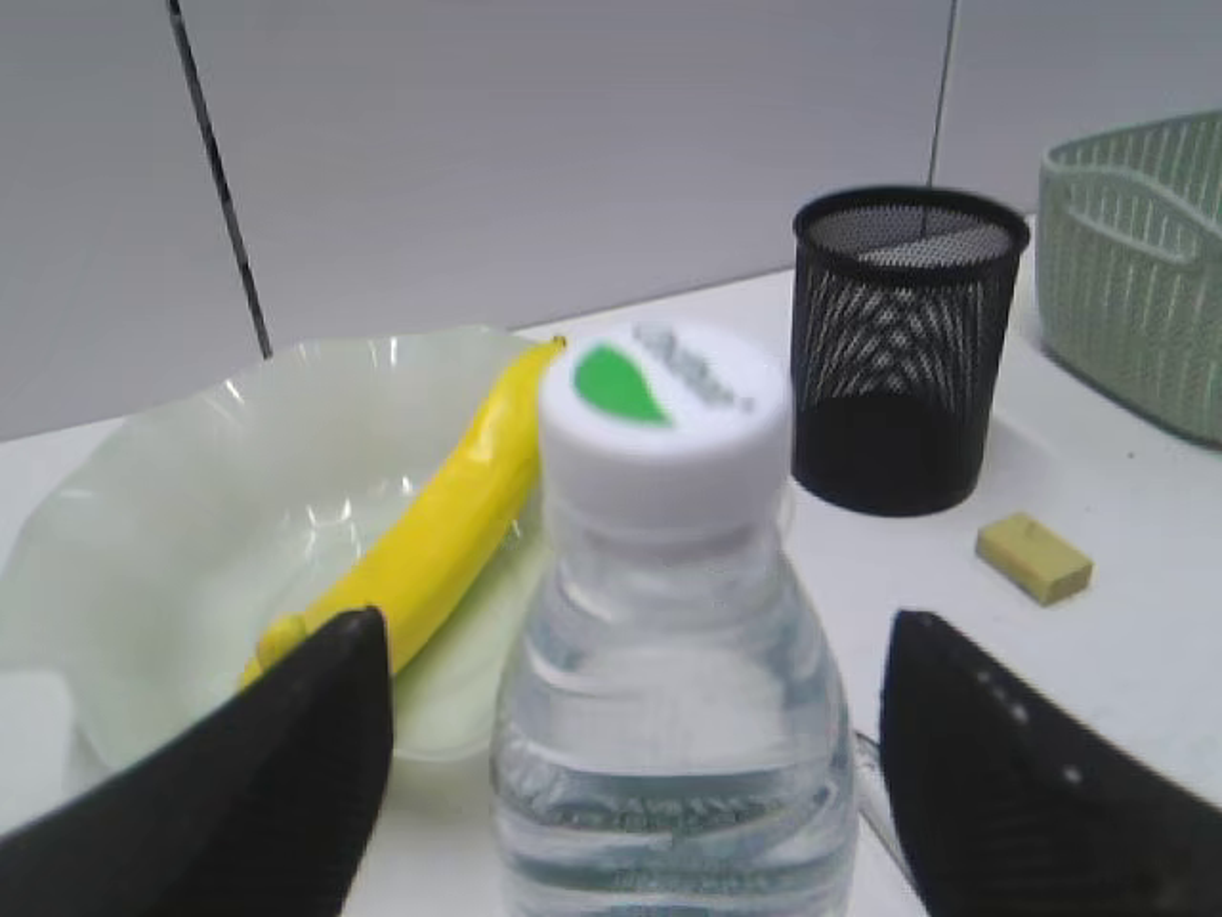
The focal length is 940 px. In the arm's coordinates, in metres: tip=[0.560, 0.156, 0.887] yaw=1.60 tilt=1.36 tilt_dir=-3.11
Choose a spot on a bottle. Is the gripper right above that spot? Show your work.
Bottle: at (690, 692)
Where the gripper would land: (629, 669)
Gap right in the picture: about 0.008 m
Gap up in the picture: about -0.001 m
Picture right, in the arm's axes = (cos(yaw), sin(yaw)) = (cos(1.60), sin(1.60)) = (-0.029, 1.000)
Picture up, in the arm's axes = (-sin(yaw), cos(yaw)) = (-1.000, -0.029)
Move = gap right * picture right + gap up * picture up = 0.008 * (-0.029, 1.000) + (-0.001) * (-1.000, -0.029) = (0.001, 0.008) m
Goal = tip + move = (0.560, 0.156) + (0.001, 0.008) = (0.561, 0.164) m
Distance to move = sqrt(0.001^2 + 0.008^2) = 0.008 m
Lined up (within 0.02 m)? 0.008 < 0.02, so yes
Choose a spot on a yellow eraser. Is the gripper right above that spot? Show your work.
Yellow eraser: at (1024, 549)
Where the gripper would land: (629, 669)
Gap right in the picture: about 0.135 m
Gap up in the picture: about 0.161 m
Picture right, in the arm's axes = (cos(yaw), sin(yaw)) = (cos(1.60), sin(1.60)) = (-0.029, 1.000)
Picture up, in the arm's axes = (-sin(yaw), cos(yaw)) = (-1.000, -0.029)
Move = gap right * picture right + gap up * picture up = 0.135 * (-0.029, 1.000) + 0.161 * (-1.000, -0.029) = (-0.165, 0.130) m
Goal = tip + move = (0.560, 0.156) + (-0.165, 0.130) = (0.395, 0.286) m
Distance to move = sqrt((-0.165)^2 + 0.130^2) = 0.210 m
Lined up (within 0.02 m)? 0.210 >= 0.02, so no
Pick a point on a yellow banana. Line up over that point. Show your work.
Yellow banana: at (426, 562)
Where the gripper would land: (629, 669)
Gap right in the picture: about -0.063 m
Gap up in the picture: about 0.137 m
Picture right, in the arm's axes = (cos(yaw), sin(yaw)) = (cos(1.60), sin(1.60)) = (-0.029, 1.000)
Picture up, in the arm's axes = (-sin(yaw), cos(yaw)) = (-1.000, -0.029)
Move = gap right * picture right + gap up * picture up = -0.063 * (-0.029, 1.000) + 0.137 * (-1.000, -0.029) = (-0.135, -0.067) m
Goal = tip + move = (0.560, 0.156) + (-0.135, -0.067) = (0.425, 0.089) m
Distance to move = sqrt((-0.135)^2 + (-0.067)^2) = 0.151 m
Lined up already (within 0.02 m)? 0.151 >= 0.02, so no
